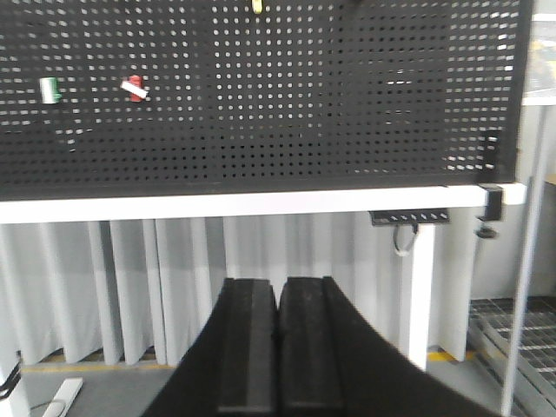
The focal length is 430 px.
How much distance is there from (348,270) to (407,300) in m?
0.47

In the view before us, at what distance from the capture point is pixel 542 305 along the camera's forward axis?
1.62 metres

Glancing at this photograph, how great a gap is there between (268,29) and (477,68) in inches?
13.29

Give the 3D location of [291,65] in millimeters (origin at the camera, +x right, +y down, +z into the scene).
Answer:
(23, -202, 673)

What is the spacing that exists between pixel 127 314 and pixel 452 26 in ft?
4.37

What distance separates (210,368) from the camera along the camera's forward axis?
0.253 ft

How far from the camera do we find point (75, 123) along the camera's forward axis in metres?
0.68

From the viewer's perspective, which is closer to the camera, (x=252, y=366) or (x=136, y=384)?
(x=252, y=366)

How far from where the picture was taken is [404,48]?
677 mm

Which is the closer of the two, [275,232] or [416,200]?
[416,200]

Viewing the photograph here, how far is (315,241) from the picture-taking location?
57.89 inches

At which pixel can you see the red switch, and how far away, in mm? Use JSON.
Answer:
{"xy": [134, 89], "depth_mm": 655}

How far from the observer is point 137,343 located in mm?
1554

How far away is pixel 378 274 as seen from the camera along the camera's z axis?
150.9 centimetres

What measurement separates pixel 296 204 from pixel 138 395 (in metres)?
1.10

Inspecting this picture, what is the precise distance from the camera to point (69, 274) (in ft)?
4.92

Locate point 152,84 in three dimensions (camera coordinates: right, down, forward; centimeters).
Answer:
(-19.2, -17.1, 67.0)

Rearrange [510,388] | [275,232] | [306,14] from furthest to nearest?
[275,232] → [510,388] → [306,14]
